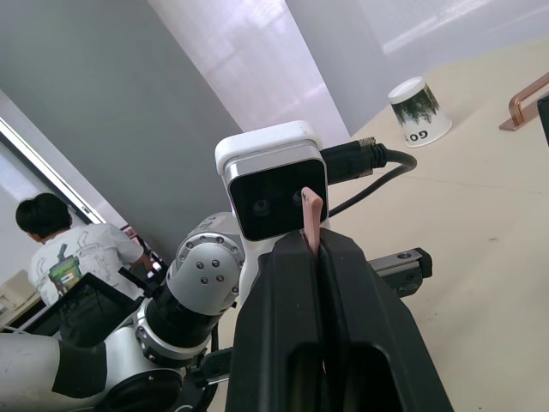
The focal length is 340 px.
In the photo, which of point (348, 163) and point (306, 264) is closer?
point (306, 264)

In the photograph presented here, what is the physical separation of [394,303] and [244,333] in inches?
1.18

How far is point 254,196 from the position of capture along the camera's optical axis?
14.4cm

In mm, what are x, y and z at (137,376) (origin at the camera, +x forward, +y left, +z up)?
(264, 107, -134)

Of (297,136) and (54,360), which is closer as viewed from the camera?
(297,136)

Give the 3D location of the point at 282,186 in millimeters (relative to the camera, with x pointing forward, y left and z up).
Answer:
(144, -3, 8)

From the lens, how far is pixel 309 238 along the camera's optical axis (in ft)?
0.284

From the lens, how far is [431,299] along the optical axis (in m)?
0.303

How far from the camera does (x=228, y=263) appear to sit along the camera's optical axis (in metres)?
0.238

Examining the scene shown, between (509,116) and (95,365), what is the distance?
0.564 metres

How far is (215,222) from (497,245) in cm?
25.4

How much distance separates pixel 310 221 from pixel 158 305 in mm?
218

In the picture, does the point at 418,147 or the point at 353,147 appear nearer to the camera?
the point at 353,147

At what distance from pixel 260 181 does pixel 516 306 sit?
238 millimetres

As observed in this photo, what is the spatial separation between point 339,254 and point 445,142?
50.8 cm

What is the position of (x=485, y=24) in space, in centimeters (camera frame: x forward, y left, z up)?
(77.0, -48.5, 41.8)

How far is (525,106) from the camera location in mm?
428

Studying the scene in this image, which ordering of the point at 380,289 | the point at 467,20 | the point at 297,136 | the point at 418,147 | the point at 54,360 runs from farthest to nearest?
the point at 467,20, the point at 418,147, the point at 54,360, the point at 297,136, the point at 380,289

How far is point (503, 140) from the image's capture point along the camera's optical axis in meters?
0.431

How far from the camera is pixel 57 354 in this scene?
9.75 inches

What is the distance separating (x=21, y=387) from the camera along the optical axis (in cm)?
22.1

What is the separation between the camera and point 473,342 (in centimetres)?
25.3

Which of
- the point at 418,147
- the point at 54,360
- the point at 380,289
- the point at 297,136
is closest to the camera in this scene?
the point at 380,289
